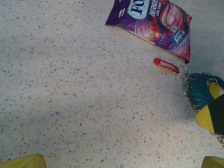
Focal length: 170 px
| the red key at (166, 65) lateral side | right |
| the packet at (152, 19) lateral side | right |
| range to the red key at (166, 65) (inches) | 11.7 |
